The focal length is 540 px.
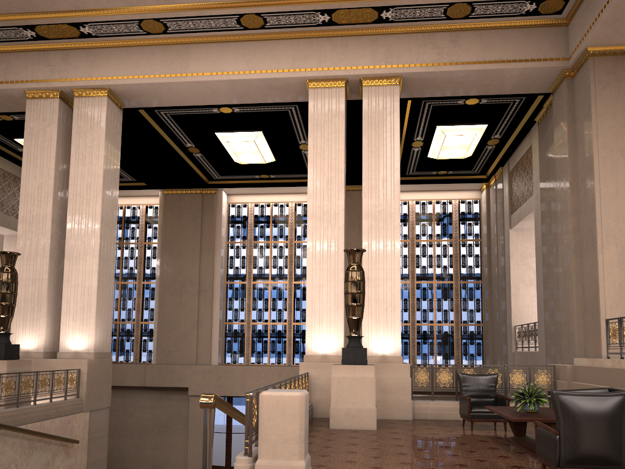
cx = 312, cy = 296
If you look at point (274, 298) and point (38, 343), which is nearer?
point (38, 343)

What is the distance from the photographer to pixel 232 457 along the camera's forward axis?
16.6 metres

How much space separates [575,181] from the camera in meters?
9.67

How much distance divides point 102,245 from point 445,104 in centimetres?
777

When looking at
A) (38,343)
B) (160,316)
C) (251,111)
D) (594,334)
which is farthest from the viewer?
(160,316)

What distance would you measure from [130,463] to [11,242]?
765 cm

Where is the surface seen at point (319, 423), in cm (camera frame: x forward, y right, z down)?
(867, 11, 205)

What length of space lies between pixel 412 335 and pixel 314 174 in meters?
8.21

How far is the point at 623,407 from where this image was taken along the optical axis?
4.62m

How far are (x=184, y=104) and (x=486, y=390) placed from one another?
329 inches

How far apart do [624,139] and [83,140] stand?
9.92 metres

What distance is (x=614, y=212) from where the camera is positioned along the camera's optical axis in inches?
349

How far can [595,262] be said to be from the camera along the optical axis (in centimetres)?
892

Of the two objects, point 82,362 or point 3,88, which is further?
point 3,88

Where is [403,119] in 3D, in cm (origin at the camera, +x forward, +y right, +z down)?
(1213, 206, -399)

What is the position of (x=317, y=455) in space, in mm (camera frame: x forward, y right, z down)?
(5984, 51, 1775)

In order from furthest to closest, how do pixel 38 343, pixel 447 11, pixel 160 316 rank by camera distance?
pixel 160 316, pixel 38 343, pixel 447 11

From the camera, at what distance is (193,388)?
1643 cm

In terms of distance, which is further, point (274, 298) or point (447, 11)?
point (274, 298)

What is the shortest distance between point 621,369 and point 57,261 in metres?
10.1

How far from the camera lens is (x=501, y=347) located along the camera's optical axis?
15.2 meters

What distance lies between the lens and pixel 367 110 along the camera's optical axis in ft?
33.5

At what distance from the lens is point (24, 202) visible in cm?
1072
